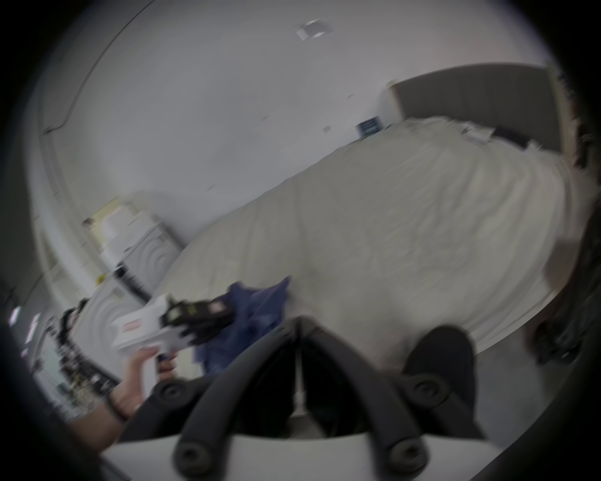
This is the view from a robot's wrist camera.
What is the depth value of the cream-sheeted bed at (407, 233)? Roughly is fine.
roughly 31 centimetres
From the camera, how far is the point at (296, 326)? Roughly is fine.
roughly 9 centimetres
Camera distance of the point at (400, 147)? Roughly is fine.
roughly 62 centimetres
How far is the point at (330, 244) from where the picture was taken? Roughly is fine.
roughly 41 centimetres
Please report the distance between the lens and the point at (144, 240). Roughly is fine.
roughly 105 centimetres
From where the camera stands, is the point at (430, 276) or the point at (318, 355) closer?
the point at (318, 355)
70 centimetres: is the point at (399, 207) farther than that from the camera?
no
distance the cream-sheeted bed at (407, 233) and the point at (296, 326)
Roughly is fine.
roughly 31 centimetres
